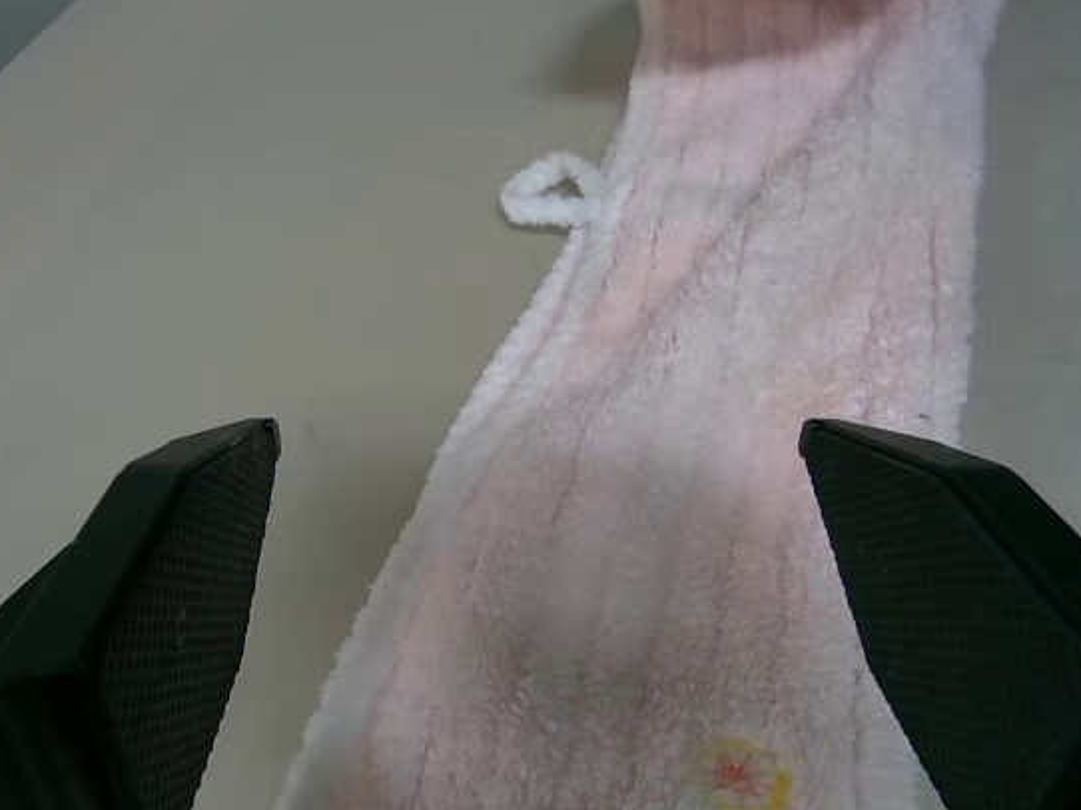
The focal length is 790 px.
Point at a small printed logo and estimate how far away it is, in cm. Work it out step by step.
Position in the image: (746, 781)
Endpoints: (703, 782), (790, 782)
Size in the image = 790 - 703 = 87 px
Real size ≈ 1.5 cm
Depth = focal length · real size / size in the image = 790 · 1.5 / 87 = 13.6 cm
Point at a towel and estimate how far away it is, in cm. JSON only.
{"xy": [601, 659], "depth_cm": 16.5}
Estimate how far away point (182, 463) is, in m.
0.079
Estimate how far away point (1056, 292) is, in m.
0.187
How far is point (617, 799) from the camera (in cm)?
14.7
